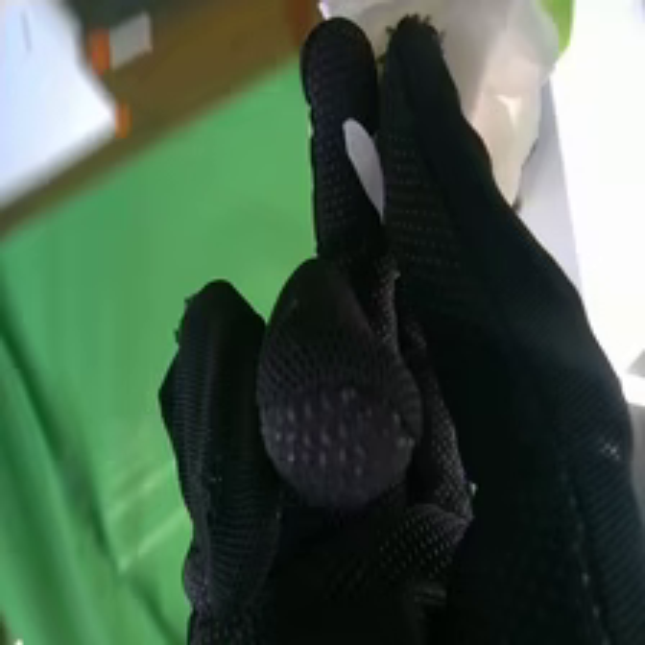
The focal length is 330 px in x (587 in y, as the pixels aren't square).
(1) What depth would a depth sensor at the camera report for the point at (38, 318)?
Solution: 101.5 centimetres
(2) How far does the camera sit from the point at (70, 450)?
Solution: 108.0 centimetres
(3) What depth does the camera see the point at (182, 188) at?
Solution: 101.1 centimetres
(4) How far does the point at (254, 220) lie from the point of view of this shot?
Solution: 108.5 centimetres
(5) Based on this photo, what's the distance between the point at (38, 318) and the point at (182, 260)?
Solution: 46.0 centimetres
